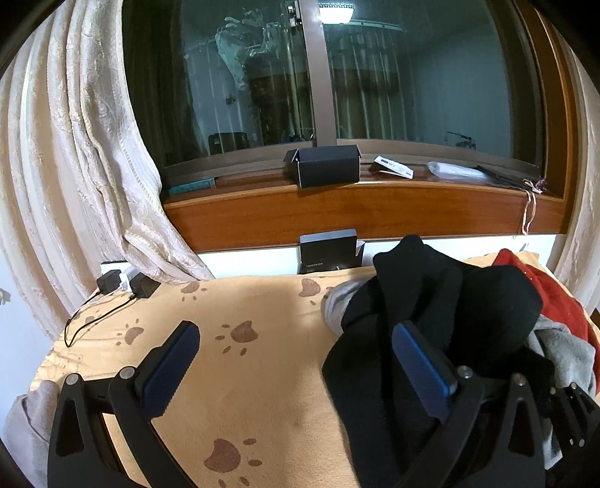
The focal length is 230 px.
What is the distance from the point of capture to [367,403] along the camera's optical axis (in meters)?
0.166

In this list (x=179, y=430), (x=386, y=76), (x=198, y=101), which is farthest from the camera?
(x=198, y=101)

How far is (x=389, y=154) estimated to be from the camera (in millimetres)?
408

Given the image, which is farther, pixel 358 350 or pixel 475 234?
pixel 475 234

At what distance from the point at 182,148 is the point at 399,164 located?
0.554m

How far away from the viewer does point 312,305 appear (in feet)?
1.157

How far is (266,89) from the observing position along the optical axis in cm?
43.0

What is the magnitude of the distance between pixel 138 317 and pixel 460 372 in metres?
0.465

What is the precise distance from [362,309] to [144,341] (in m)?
0.337

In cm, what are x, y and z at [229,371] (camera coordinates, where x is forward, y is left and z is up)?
(26.0, 8.3, -14.7)

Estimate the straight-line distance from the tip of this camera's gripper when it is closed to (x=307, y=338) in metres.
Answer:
0.185

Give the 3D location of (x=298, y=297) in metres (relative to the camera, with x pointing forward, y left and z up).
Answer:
(0.371, -0.005, -0.069)

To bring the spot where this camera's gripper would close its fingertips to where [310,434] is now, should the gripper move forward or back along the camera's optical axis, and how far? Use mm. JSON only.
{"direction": "forward", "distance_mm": 51}

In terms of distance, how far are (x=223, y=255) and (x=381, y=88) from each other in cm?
48.6

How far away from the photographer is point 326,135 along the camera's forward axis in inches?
15.91

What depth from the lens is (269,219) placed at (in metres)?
0.393

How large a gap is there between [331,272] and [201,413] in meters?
0.309

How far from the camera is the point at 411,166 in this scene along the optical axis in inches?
15.70

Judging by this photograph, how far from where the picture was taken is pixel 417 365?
0.259ft

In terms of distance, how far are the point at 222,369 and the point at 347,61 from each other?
1.941 feet

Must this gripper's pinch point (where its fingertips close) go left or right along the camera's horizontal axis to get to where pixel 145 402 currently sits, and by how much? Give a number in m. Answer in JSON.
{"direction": "left", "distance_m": 0.050}

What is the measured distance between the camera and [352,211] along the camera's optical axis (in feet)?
1.232

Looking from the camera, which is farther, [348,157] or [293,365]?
[348,157]

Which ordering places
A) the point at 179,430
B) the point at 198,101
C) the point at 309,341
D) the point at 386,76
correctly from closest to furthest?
the point at 179,430
the point at 309,341
the point at 386,76
the point at 198,101

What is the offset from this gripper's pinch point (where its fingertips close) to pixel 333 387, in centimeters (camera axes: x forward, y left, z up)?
(7.8, -4.0, -10.2)

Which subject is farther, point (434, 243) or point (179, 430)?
point (434, 243)

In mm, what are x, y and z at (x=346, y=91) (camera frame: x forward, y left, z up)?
(379, -107, 340)
